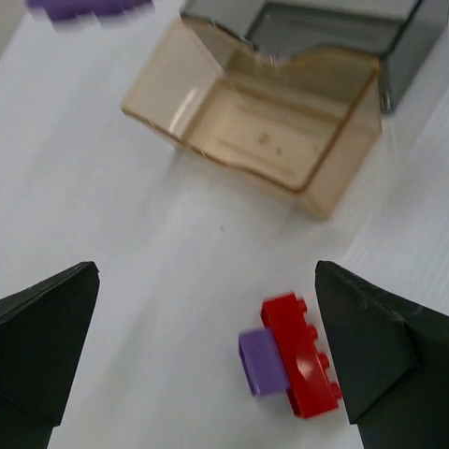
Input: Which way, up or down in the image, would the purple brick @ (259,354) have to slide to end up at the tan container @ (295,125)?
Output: up
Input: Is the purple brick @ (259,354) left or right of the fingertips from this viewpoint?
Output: right
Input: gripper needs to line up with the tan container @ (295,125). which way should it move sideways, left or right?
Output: right
